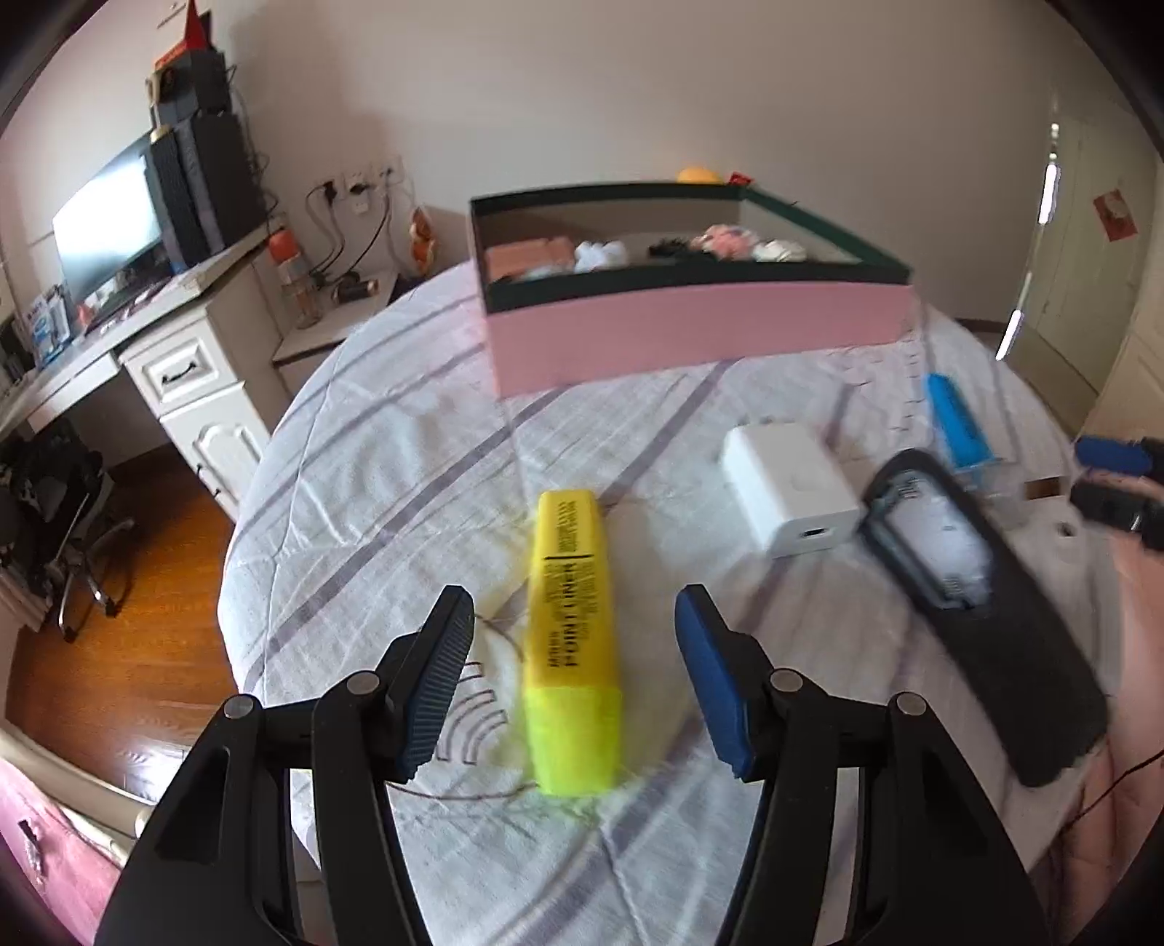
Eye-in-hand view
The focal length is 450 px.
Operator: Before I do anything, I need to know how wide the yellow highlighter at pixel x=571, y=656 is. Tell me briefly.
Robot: For the yellow highlighter at pixel x=571, y=656, the width is 2.4 centimetres.
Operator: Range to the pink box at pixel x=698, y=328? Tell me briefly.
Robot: Looking through the camera, the pink box at pixel x=698, y=328 is about 21.7 centimetres away.
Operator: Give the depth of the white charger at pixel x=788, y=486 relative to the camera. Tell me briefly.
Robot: The range from the camera to the white charger at pixel x=788, y=486 is 14.4 centimetres.
